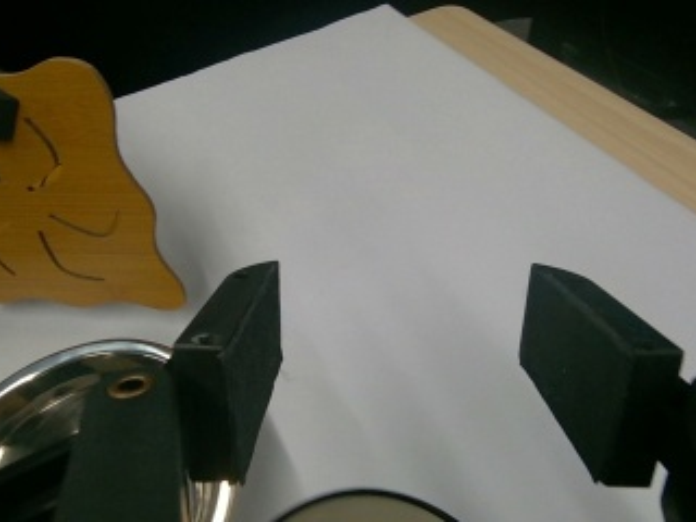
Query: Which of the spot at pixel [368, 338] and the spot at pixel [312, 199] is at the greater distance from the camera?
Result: spot at pixel [312, 199]
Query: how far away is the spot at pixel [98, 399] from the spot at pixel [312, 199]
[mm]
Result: 292
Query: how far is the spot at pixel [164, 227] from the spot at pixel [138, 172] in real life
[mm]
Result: 71
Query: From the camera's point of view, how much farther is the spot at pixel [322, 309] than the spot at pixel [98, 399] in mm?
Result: 224
